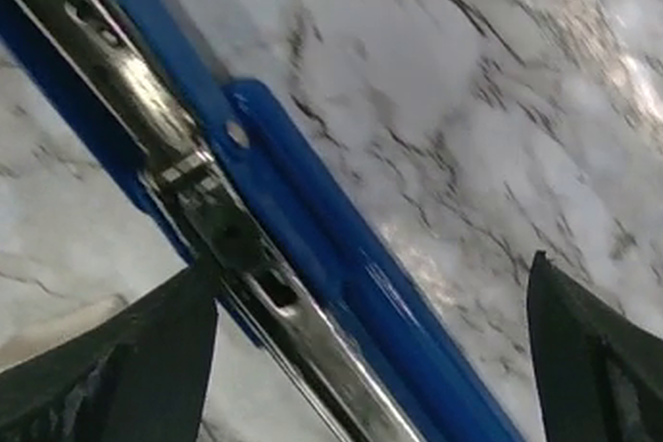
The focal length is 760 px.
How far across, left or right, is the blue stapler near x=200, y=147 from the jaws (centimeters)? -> Left by 3.2 centimeters
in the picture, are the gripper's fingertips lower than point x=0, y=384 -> No
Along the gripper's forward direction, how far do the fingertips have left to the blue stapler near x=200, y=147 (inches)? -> 0.7 inches
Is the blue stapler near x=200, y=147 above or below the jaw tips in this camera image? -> Above
